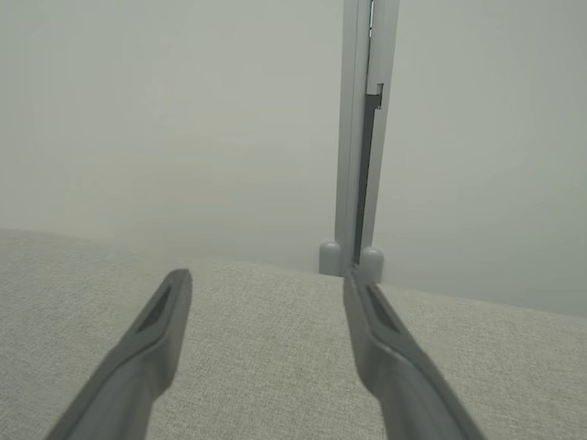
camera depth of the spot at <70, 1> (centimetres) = 64.7
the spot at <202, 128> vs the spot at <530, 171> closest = spot at <530, 171>
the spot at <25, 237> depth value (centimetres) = 46.2
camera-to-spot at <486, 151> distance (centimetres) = 55.8
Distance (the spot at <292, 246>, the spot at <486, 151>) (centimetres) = 34.6
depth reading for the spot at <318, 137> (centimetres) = 62.3
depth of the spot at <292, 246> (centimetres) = 71.6
